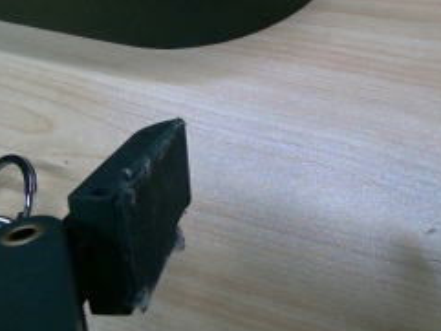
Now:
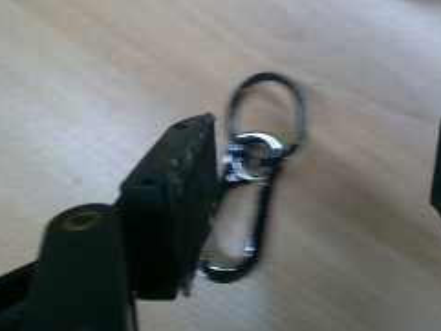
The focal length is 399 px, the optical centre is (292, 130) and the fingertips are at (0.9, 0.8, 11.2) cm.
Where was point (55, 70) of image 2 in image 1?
out of view
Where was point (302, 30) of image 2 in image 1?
[50, 122]
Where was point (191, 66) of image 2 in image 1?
out of view
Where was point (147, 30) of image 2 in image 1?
out of view
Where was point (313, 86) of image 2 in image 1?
[59, 163]
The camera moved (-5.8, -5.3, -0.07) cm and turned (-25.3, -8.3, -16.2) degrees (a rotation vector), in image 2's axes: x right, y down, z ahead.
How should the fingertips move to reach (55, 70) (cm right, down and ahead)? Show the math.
Match in image 1: out of view, so can't triangulate
Depth by eye ≈ 14.1 cm
Right of the camera = (x − centre x) × depth ÷ focal length = (55 − 292) × 14.1 ÷ 399 = -8.4 cm
Down from the camera = (y − centre y) × depth ÷ focal length = (70 − 130) × 14.1 ÷ 399 = -2.1 cm
From the fingertips = (right, down, depth) − fingertips = (-8.4, -2.1, 14.1) − (0.9, 0.8, 11.2) = (-9.3, -2.9, 2.9) cm
Between the fingers? no
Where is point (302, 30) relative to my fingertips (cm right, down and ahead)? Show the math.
Match in image 1: (50, 122)
Lens distortion: small
Without the rotation = (50, 122) rotated by (25.3, 8.3, 16.2) degrees = (132, -127)
Shift in x = 132 − 302 = -170 px
Pixels from centre = 132 − 292 = -160 px
Depth = (focal length × move right − pixels from centre × move ahead) ÷ shift = (399 × (-5.8) − (-160) × (-0.07)) ÷ (-170) = (-2314.2 − 11.2) ÷ (-170) = -2325.4 ÷ (-170) = 13.7 cm
Right of the camera = (x − centre x) × depth ÷ focal length = (302 − 292) × 13.7 ÷ 399 = 0.3 cm
Down from the camera = (y − centre y) × depth ÷ focal length = (30 − 130) × 13.7 ÷ 399 = -3.4 cm
From the fingertips = (right, down, depth) − fingertips = (0.3, -3.4, 13.7) − (0.9, 0.8, 11.2) = (-0.6, -4.2, 2.5) cm
Between the fingers? no
